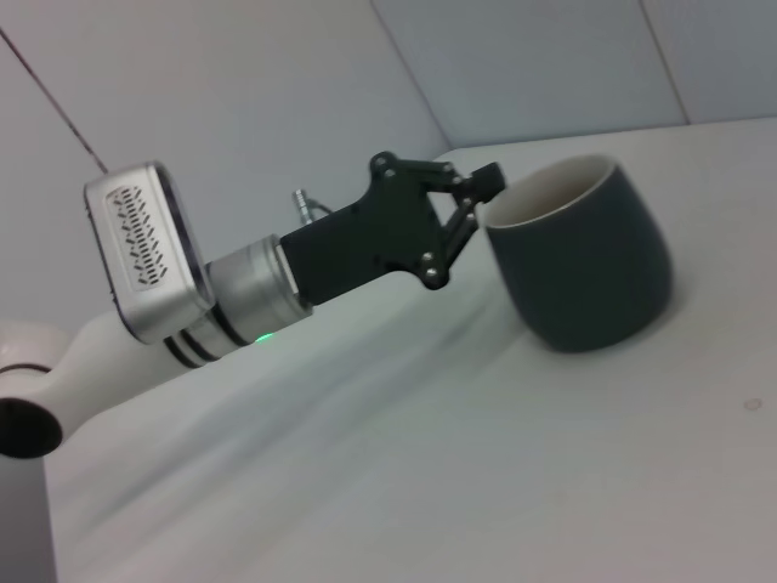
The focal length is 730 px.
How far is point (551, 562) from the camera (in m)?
0.302
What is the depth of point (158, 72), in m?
0.782
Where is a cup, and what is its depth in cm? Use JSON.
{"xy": [583, 255], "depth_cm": 38.2}
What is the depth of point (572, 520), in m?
0.316
